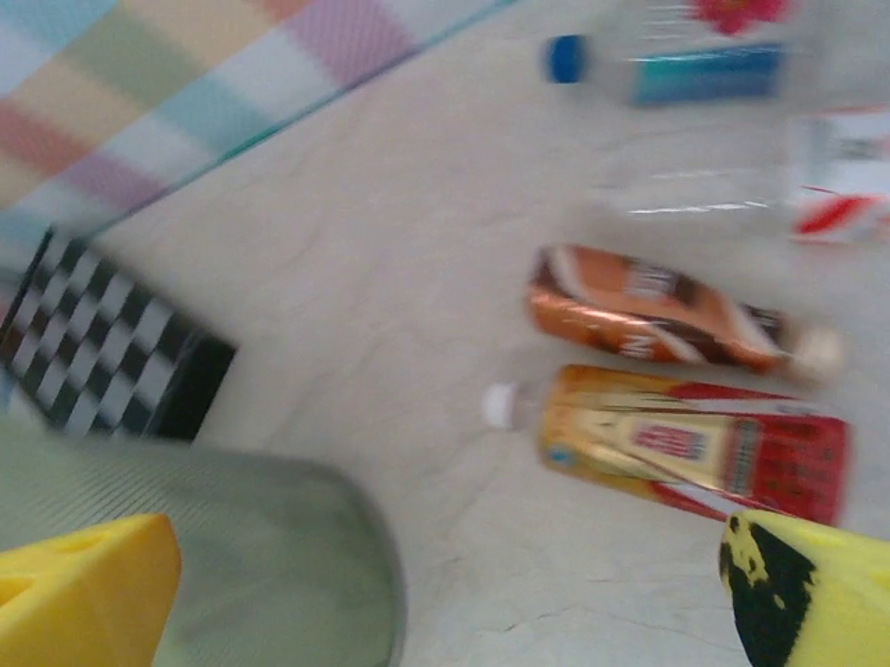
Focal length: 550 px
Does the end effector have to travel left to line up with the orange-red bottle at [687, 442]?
No
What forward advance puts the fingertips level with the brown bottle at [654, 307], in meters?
The approach depth from the fingertips to the brown bottle at [654, 307] is about 0.202 meters.
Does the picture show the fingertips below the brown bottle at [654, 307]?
Yes.
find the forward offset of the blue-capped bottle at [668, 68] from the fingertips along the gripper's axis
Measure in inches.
The remaining forward travel before the fingers are even with the blue-capped bottle at [668, 68] is 11.8 inches.
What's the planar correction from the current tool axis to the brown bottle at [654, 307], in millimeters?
The sideways and vertical offset from the gripper's axis to the brown bottle at [654, 307] is 113 millimeters right and 44 millimeters down.
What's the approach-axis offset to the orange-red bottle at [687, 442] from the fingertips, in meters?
Counting only the direction the gripper points, the orange-red bottle at [687, 442] is ahead of the jaw tips by 0.145 meters.
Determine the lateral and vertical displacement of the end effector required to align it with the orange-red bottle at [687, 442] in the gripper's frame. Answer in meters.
In the end effector's frame, pointing the fingers straight at the orange-red bottle at [687, 442] calls for a shift of 0.118 meters right and 0.089 meters down.
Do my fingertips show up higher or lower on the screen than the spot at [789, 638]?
The fingertips are higher in the image.
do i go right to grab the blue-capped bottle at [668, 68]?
Yes
